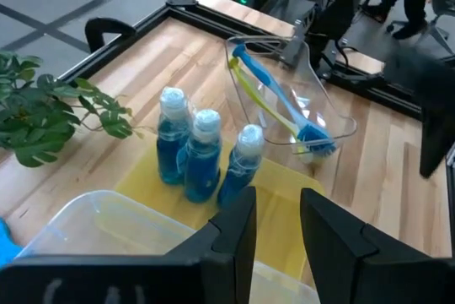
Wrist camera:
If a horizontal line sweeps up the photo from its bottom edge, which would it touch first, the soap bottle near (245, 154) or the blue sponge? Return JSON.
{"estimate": "the blue sponge"}

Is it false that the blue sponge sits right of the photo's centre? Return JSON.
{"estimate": "yes"}

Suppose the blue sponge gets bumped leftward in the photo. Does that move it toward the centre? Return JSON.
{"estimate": "no"}

